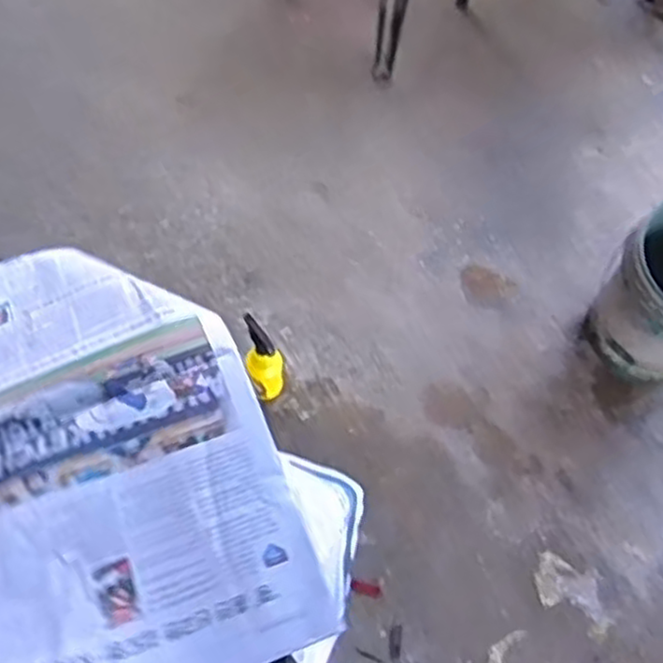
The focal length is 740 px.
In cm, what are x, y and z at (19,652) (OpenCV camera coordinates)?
(-23.1, 23.7, 53.3)

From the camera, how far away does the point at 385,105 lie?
81.96 inches

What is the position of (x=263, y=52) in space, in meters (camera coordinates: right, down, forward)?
(-0.189, -0.765, 2.122)

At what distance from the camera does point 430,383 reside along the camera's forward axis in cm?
167.3

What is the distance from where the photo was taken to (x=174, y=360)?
27.23 inches

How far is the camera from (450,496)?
155.4 centimetres

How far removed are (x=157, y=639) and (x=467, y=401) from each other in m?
1.20

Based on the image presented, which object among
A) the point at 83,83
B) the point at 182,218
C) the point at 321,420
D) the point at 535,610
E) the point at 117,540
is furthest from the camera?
the point at 83,83

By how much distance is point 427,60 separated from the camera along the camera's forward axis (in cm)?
216.1

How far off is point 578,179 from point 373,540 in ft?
3.67

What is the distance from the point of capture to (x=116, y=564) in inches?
22.76

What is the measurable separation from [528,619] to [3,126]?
1.74m

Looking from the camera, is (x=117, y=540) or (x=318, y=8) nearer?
(x=117, y=540)

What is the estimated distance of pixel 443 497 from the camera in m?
1.55

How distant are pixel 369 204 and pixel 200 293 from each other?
0.49 metres

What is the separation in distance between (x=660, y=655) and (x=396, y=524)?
590 mm

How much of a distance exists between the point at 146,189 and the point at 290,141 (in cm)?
39.3

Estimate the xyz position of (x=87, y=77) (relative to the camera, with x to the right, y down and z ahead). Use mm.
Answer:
(-657, -679, 2060)

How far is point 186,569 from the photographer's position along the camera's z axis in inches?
22.68

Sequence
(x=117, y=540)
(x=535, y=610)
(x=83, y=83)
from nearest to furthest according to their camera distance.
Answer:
(x=117, y=540) < (x=535, y=610) < (x=83, y=83)

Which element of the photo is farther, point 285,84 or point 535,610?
point 285,84

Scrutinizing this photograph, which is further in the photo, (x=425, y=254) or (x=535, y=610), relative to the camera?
(x=425, y=254)

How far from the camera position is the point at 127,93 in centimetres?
203.2
